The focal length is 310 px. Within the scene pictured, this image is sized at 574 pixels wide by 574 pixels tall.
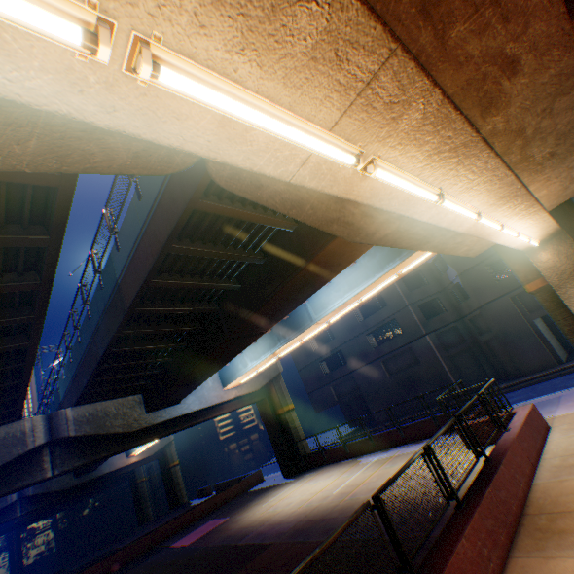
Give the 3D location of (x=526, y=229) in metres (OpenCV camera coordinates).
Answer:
(7.75, -1.86, 9.99)

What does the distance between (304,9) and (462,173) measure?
386 centimetres

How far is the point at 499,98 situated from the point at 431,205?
1.74 m

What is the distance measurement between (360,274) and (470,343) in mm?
18907

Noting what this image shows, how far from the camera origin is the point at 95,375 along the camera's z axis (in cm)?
1437

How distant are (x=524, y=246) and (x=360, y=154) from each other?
42.3 feet

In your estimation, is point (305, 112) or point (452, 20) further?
point (452, 20)

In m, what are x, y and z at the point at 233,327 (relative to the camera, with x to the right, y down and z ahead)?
(-2.05, 1.58, 12.07)

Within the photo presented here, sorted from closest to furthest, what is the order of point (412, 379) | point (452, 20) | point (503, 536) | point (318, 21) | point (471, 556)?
point (318, 21) → point (452, 20) → point (471, 556) → point (503, 536) → point (412, 379)

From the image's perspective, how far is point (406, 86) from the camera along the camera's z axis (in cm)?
287

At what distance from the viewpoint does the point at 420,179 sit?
4.48m

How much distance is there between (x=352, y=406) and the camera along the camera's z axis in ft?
127

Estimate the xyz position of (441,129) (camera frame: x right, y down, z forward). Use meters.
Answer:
(1.81, -1.84, 3.65)

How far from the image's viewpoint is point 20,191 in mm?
5830

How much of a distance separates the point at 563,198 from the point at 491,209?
6.83 meters

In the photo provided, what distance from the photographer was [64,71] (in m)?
1.80

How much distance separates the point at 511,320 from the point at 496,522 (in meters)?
21.0

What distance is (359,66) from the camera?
8.25ft

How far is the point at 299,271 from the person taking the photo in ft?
31.3

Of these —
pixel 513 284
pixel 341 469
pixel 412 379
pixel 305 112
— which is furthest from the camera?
pixel 412 379

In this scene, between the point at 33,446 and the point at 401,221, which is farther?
the point at 33,446

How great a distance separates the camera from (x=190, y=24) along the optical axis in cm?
184

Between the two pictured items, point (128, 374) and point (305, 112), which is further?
point (128, 374)
